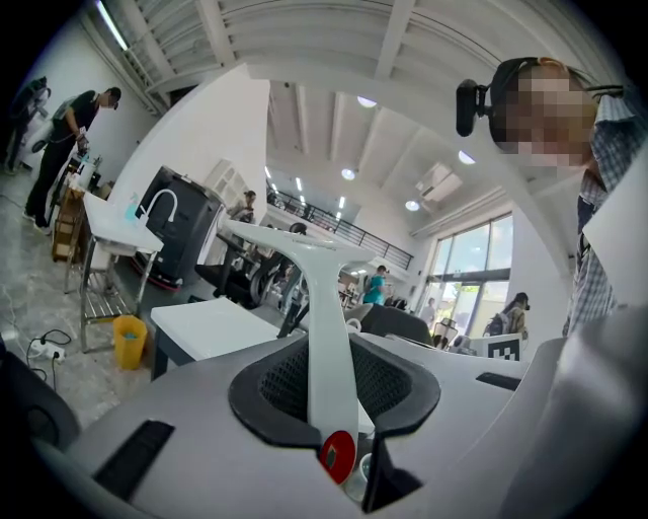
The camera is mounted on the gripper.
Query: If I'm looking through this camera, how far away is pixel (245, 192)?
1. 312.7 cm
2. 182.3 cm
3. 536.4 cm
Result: 1. 312.7 cm
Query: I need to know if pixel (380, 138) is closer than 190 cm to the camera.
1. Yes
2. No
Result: 2. No
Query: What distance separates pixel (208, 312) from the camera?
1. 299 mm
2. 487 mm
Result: 2. 487 mm
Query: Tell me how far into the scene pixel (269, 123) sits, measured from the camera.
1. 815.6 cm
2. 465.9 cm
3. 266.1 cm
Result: 2. 465.9 cm
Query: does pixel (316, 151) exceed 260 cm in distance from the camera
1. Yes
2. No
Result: 1. Yes
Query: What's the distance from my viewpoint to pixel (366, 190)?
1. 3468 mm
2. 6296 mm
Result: 2. 6296 mm
